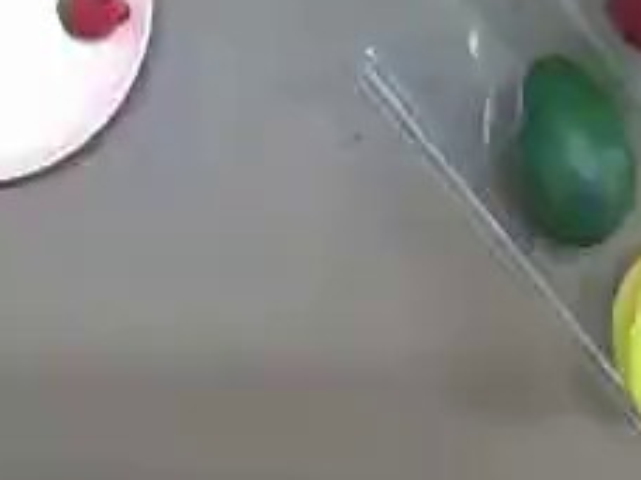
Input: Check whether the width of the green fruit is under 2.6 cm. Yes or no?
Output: No.
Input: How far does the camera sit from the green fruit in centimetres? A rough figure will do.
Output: 54 cm or so.
